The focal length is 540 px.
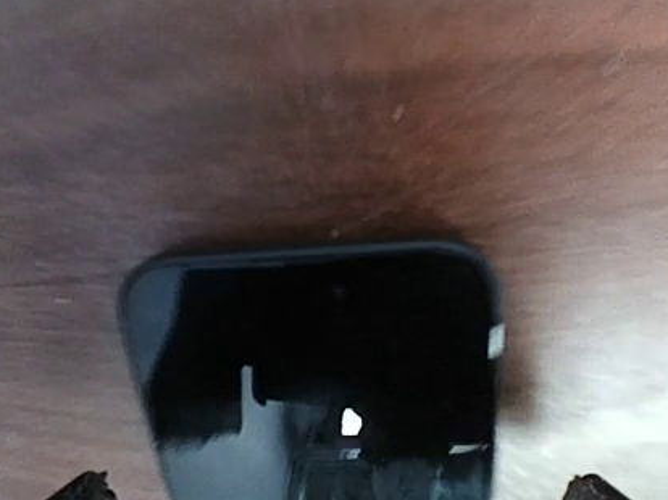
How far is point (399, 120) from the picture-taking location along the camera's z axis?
0.097m

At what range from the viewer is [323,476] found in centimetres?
11.0

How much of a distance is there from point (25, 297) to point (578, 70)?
12.9cm

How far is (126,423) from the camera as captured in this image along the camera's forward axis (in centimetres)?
12.0

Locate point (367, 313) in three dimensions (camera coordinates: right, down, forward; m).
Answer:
(0.006, 0.012, 0.101)

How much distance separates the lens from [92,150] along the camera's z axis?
0.103 metres

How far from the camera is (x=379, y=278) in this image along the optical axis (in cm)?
9.9

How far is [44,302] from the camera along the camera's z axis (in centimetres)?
11.3

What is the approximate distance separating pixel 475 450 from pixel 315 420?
1.37 inches

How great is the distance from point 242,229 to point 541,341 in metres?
0.065

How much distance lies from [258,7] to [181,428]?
87 millimetres

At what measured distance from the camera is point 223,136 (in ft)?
0.328

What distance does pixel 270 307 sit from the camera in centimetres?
10.2

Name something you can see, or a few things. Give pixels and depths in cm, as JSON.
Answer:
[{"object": "black phone", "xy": [320, 362], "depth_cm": 10.4}]

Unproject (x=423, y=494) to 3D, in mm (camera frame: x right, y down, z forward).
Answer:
(20, 54, 111)
